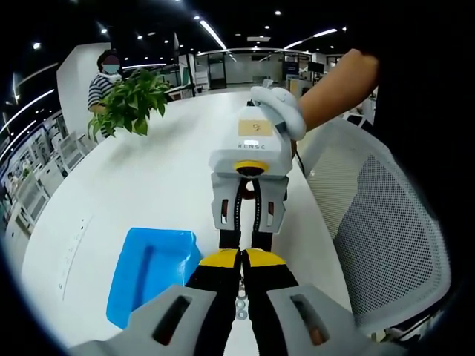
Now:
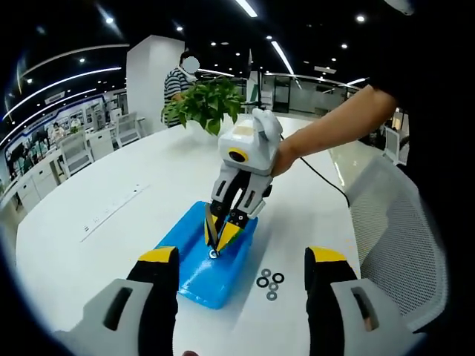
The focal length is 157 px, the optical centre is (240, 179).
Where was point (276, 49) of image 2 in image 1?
[205, 28]
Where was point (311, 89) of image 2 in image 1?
[246, 60]
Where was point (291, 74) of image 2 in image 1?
[223, 49]
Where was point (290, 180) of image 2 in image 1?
hidden
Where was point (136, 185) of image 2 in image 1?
[81, 220]
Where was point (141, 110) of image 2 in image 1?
[79, 127]
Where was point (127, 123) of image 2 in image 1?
[70, 145]
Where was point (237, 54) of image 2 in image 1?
[166, 41]
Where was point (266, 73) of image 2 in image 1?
[198, 53]
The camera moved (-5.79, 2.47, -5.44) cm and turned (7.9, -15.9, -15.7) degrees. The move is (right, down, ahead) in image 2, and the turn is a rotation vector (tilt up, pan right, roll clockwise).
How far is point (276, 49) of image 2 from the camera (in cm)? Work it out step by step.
Match in image 1: (205, 28)
Lens distortion: too large to triangulate
Depth ≈ 331.2 cm
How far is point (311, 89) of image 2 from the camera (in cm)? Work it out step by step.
Match in image 1: (246, 60)
Lens distortion: too large to triangulate
Depth ≈ 484.7 cm
